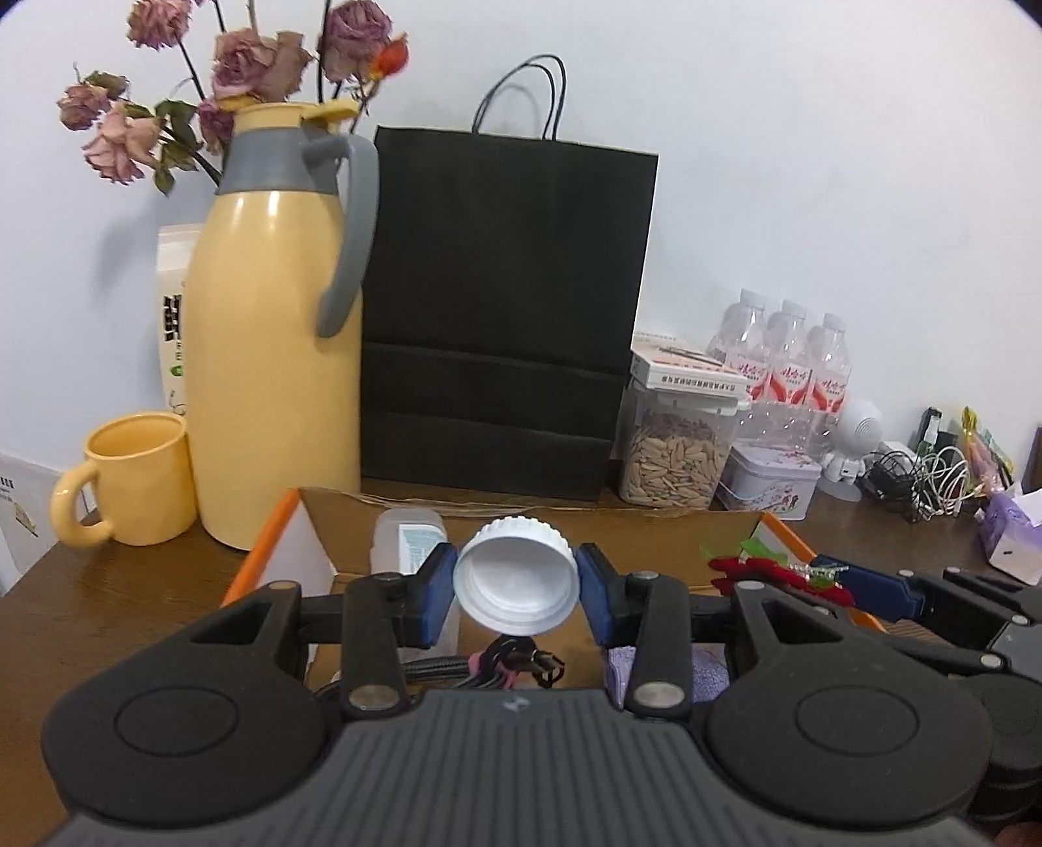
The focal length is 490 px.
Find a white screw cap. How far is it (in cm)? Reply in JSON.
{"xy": [515, 576], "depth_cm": 14.6}
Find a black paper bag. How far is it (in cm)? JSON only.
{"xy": [508, 313], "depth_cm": 41.2}
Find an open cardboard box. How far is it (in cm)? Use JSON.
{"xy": [641, 534], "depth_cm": 31.5}
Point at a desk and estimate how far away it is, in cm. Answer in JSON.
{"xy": [117, 593], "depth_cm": 23.4}
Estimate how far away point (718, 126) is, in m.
0.44
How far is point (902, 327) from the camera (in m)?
0.53
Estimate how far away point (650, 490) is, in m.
0.46
